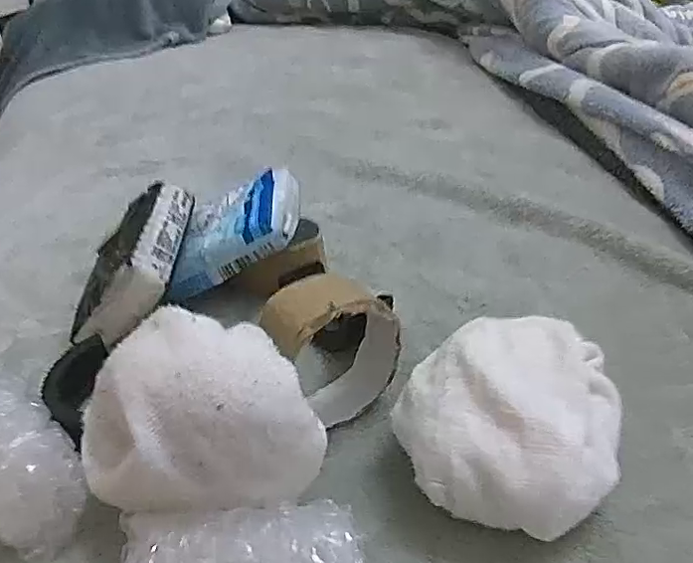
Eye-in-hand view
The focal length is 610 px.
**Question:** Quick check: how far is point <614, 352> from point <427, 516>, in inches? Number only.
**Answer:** 4.7

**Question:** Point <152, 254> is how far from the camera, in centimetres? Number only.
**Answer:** 22.6

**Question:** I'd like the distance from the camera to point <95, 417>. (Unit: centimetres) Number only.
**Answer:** 15.0

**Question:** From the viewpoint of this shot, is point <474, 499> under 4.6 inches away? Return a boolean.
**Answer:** False

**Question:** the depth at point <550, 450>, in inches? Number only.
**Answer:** 5.7

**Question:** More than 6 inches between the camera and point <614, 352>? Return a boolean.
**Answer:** True

